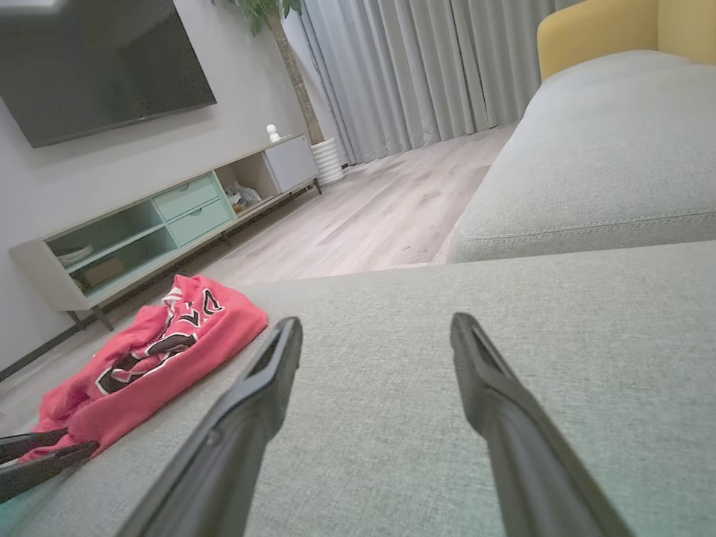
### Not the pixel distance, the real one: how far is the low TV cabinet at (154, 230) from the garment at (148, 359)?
~1.94 m

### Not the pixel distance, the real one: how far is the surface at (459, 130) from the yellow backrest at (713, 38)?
~2.45 m

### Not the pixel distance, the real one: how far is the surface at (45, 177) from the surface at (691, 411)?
~2.42 m

